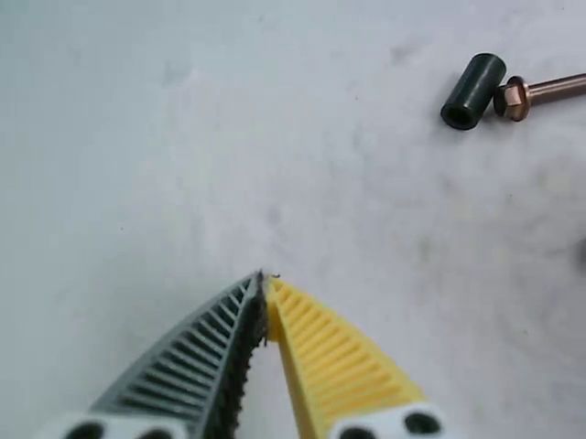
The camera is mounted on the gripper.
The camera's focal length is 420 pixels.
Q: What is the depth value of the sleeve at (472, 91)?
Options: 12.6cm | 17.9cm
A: 17.9cm
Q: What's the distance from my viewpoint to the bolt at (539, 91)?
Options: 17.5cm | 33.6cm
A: 17.5cm
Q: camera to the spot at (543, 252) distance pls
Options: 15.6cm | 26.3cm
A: 15.6cm
